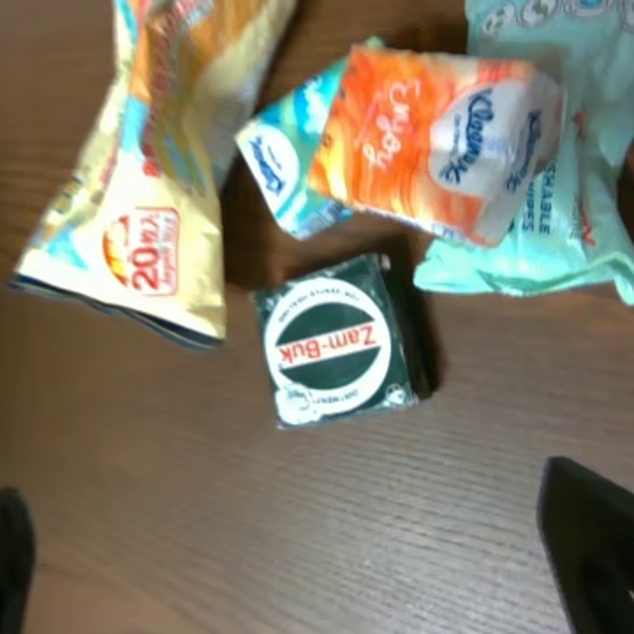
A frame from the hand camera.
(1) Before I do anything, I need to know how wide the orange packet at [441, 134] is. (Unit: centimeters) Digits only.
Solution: 7.3
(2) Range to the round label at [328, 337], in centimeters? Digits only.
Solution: 23.6
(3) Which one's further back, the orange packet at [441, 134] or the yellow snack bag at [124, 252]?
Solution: yellow snack bag
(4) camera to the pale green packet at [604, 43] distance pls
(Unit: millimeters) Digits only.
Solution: 178
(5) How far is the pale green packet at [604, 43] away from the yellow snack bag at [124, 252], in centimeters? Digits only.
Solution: 18.6
